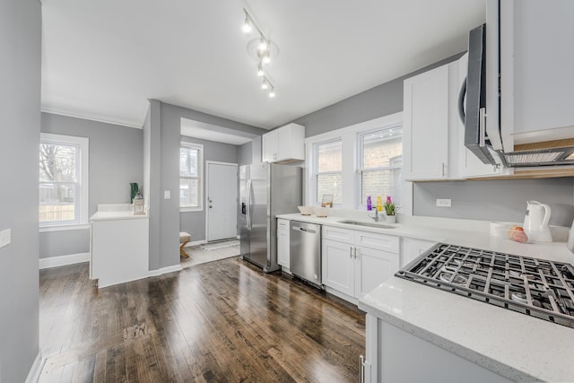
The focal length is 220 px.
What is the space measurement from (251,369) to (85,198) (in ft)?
14.0

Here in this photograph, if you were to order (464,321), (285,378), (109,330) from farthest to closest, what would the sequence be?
(109,330) > (285,378) > (464,321)

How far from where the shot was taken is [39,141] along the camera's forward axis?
1.59 metres

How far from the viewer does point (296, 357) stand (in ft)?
5.47

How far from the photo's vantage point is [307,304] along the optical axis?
2.44m

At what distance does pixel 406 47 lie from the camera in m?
2.11

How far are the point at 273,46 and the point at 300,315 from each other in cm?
271

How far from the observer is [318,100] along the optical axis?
3.31 m

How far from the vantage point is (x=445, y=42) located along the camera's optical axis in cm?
203

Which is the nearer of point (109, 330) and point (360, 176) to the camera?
point (109, 330)

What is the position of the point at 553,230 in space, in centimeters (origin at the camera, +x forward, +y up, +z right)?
(166, -31, 206)

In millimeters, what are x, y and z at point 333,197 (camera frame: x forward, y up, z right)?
(3500, -102, 752)

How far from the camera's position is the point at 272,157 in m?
4.20

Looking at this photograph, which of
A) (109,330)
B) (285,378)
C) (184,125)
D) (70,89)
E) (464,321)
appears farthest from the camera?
(184,125)

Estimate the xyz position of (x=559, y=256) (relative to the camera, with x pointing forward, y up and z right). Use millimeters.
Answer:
(1216, -370, 1539)

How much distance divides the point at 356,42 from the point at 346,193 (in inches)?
74.9

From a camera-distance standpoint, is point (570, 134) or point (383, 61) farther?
point (383, 61)

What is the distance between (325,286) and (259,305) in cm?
85

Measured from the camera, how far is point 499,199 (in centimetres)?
196

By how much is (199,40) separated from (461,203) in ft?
9.84

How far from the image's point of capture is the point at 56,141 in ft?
12.0

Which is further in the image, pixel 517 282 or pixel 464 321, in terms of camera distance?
pixel 517 282

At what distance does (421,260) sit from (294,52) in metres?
2.17
